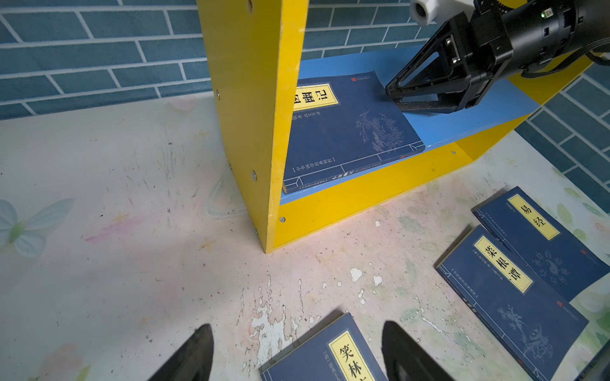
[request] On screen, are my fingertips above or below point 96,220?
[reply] below
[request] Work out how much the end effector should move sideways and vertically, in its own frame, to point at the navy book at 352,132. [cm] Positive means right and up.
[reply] (6.7, 5.0)
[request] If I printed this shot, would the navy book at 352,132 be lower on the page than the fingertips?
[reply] no
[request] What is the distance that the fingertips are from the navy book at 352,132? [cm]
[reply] 21.0
